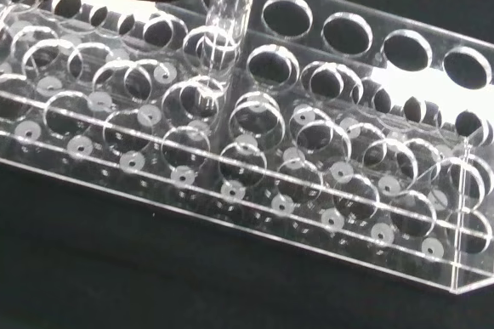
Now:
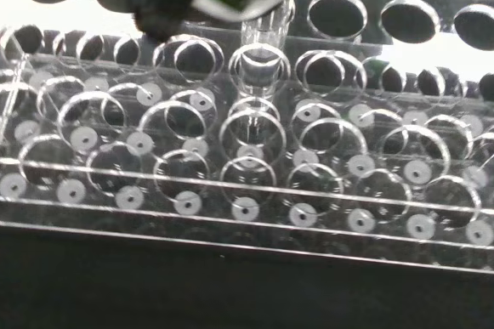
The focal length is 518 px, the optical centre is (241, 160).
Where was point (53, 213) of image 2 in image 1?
[6, 146]
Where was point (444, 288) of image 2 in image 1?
[341, 275]
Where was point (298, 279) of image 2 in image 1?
[217, 245]
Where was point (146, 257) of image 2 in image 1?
[85, 202]
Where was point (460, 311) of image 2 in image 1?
[351, 297]
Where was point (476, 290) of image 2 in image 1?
[369, 282]
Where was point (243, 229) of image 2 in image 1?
[177, 194]
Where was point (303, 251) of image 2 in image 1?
[227, 222]
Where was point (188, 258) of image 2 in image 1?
[122, 209]
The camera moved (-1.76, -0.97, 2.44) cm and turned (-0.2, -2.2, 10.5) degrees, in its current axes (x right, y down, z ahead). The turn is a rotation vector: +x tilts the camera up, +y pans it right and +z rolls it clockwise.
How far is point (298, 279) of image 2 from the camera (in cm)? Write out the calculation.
Match in image 1: (217, 245)
Lens distortion: small
Corrected for the turn = (217, 245) rotated by (0.2, 2.2, -10.5) degrees = (253, 244)
Shift in x = 253 - 298 = -45 px
Pixels from centre = 253 - 241 = 12 px
Depth = (focal length × move right - pixels from centre × move ahead) / shift = (518 × (-1.76) - 12 × 2.44) / (-45) = (-911.68 - 29.28) / (-45) = -940.96 / (-45) = 20.9 cm
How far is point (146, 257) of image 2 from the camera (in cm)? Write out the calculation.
Match in image 1: (85, 202)
Lens distortion: small
Corrected for the turn = (85, 202) rotated by (0.2, 2.2, -10.5) degrees = (116, 225)
Shift in y = 225 - 257 = -32 px
Pixels from centre = 225 - 160 = 65 px
Depth = (focal length × move down - pixels from centre × move ahead) / shift = (518 × (-0.97) - 65 × 2.44) / (-32) = (-502.46 - 158.6) / (-32) = -661.06 / (-32) = 20.7 cm
